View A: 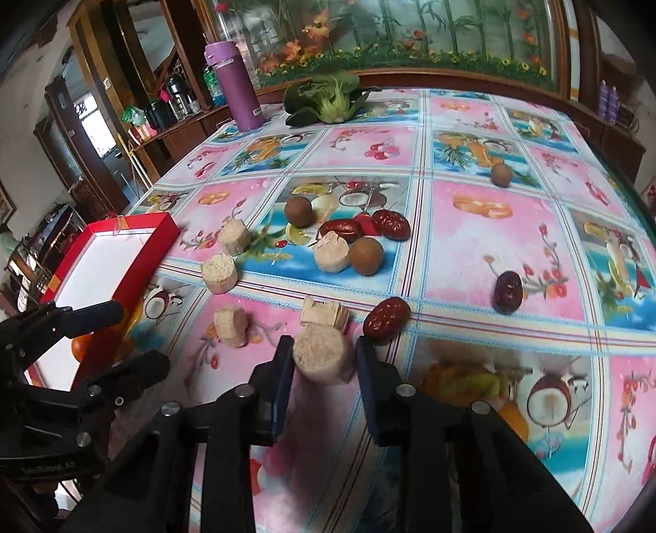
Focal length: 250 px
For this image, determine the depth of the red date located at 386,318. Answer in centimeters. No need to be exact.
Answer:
~12 cm.
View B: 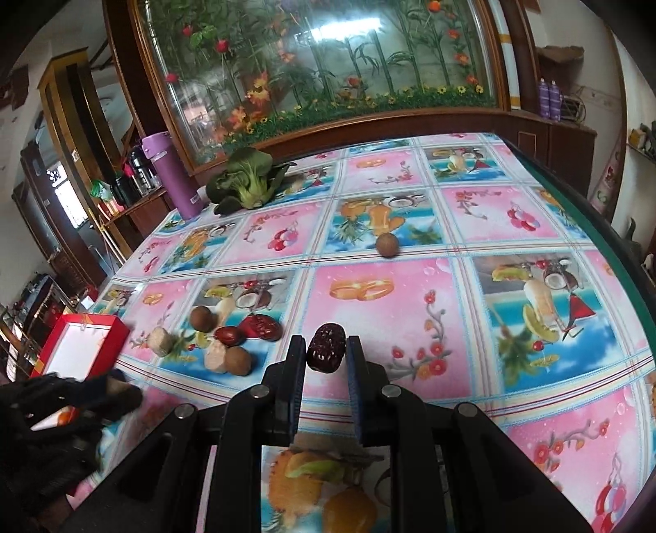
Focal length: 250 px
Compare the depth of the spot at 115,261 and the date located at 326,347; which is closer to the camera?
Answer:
The date located at 326,347.
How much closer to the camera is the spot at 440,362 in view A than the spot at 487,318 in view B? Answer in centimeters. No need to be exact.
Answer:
4 cm.
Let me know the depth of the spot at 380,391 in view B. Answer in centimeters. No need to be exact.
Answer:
~8 cm.
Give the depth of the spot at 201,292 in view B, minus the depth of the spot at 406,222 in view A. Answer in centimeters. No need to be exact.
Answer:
11 cm.
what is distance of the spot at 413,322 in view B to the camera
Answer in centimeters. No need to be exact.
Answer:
~17 cm.
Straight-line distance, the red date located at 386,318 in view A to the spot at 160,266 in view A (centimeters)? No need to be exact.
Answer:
~23 cm.
